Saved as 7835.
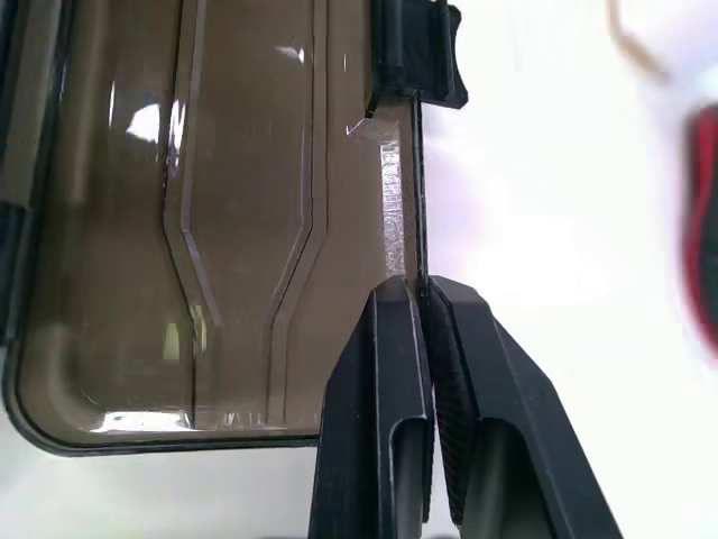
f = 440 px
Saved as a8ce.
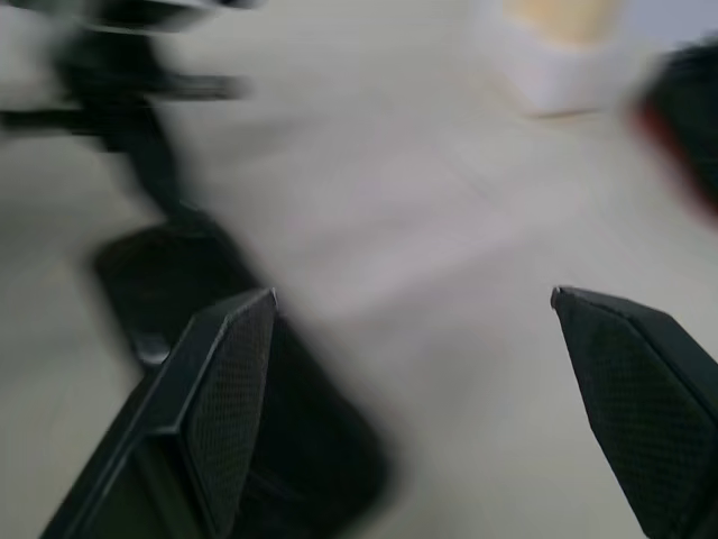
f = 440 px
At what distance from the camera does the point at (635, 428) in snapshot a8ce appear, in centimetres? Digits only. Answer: 7.1
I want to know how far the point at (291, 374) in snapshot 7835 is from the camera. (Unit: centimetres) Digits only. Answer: 10.4
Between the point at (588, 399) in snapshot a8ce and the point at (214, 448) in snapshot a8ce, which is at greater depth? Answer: point at (588, 399) in snapshot a8ce
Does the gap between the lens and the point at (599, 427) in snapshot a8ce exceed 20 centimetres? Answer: no
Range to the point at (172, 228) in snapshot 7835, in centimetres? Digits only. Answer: 10.2
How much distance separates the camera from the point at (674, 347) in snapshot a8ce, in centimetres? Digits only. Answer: 6.6
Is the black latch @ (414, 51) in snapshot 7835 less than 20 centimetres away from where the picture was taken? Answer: yes
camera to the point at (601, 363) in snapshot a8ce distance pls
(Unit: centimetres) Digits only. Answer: 8.1
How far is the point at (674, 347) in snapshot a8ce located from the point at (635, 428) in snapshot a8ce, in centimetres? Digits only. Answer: 1.5
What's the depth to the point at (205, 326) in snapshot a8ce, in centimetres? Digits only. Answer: 7.3
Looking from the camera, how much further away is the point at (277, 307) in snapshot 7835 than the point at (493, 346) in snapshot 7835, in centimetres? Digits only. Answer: 3.6
